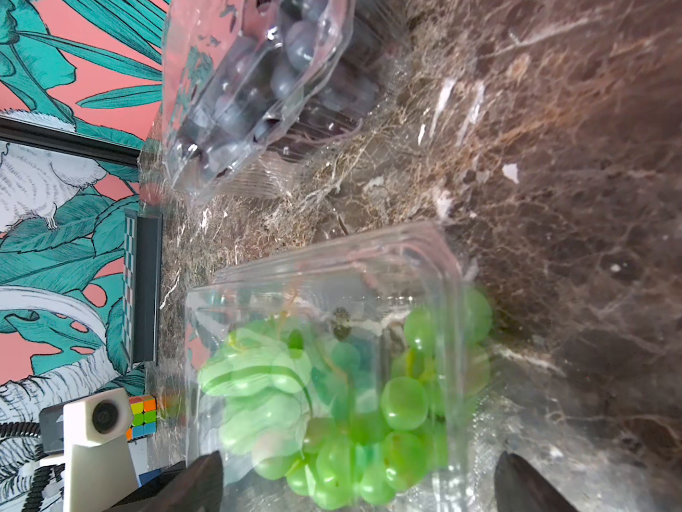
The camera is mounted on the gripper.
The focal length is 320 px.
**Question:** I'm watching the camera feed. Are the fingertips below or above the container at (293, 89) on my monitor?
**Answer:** below

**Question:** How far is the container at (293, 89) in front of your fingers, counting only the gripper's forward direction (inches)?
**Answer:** roughly 3.2 in

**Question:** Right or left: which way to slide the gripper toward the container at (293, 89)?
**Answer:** left

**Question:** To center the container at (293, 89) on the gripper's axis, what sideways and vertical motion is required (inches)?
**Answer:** left by 1.0 in, then up by 3.7 in

